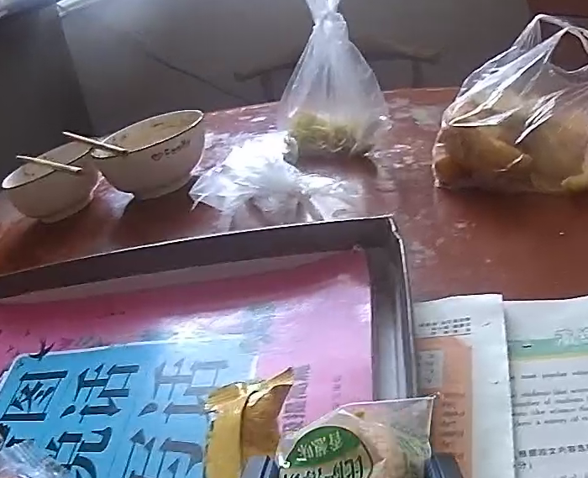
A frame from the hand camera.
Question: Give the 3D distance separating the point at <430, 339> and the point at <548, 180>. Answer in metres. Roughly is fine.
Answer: 0.18 metres.

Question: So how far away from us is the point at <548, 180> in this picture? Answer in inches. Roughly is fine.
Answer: 13 inches.

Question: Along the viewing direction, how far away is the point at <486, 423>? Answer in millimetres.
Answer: 190 millimetres.

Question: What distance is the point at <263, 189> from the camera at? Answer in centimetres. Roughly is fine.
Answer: 35 centimetres.

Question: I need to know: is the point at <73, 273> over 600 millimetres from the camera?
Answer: No.

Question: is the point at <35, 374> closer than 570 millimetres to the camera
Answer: Yes.

